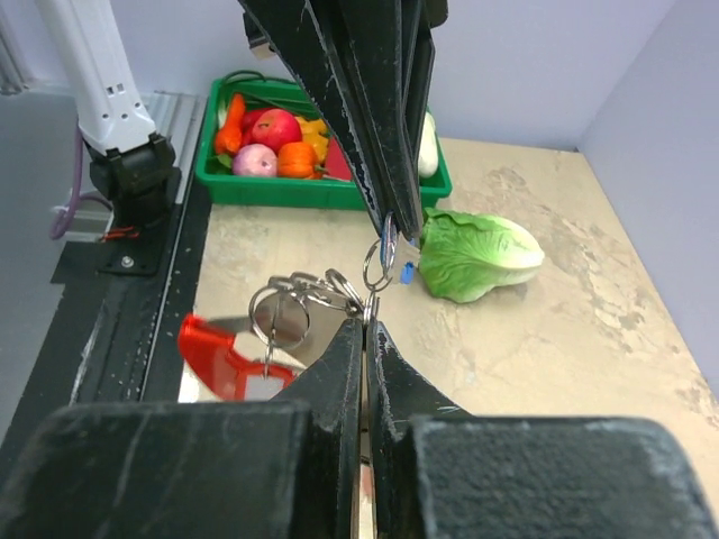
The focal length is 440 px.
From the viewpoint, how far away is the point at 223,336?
0.185 metres

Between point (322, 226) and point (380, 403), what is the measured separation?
59.7cm

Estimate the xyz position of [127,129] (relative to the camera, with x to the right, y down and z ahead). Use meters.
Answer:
(-0.261, -0.159, 0.474)

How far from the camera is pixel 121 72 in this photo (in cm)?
43.4

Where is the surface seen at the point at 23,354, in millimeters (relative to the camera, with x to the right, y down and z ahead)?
(-374, 84, 472)

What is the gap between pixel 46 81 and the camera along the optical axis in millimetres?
726

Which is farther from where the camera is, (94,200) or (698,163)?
(698,163)

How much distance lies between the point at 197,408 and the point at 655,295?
0.820 m

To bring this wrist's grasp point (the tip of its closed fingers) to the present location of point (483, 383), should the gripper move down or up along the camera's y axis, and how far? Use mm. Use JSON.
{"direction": "down", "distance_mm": 118}

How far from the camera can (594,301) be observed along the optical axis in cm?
67.2

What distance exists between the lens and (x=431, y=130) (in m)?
0.707

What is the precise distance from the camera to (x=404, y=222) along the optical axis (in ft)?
0.493

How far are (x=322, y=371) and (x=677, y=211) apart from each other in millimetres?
778

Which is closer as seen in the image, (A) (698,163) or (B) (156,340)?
(B) (156,340)

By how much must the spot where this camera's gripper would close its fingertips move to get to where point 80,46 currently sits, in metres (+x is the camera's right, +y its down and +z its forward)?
(-0.262, -0.228, 0.249)

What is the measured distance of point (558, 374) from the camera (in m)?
0.585

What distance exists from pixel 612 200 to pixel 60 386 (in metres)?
0.899

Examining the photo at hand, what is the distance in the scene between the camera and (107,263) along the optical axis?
554 mm

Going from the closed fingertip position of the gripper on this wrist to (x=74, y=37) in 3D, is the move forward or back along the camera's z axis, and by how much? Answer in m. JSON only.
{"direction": "forward", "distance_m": 0.242}

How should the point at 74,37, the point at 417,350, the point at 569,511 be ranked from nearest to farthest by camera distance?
the point at 569,511 < the point at 74,37 < the point at 417,350

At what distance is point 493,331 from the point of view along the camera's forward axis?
60.7 centimetres

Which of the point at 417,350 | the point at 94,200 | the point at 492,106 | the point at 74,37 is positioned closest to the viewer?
the point at 74,37

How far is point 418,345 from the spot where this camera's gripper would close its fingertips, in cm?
43.6

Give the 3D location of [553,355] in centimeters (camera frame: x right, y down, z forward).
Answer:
(25.3, 10.8, 60.2)

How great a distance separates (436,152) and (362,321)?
60.7cm

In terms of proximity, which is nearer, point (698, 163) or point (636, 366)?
point (636, 366)

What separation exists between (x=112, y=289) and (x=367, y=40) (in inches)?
20.80
